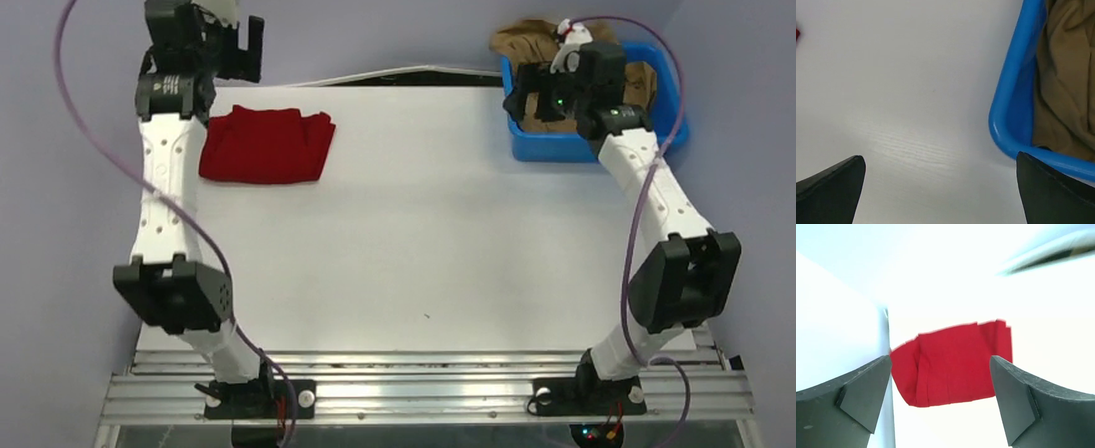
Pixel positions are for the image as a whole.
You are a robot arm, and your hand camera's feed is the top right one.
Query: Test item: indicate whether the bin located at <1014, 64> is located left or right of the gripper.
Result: Right.
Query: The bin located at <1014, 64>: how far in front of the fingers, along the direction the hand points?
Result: 152 millimetres.
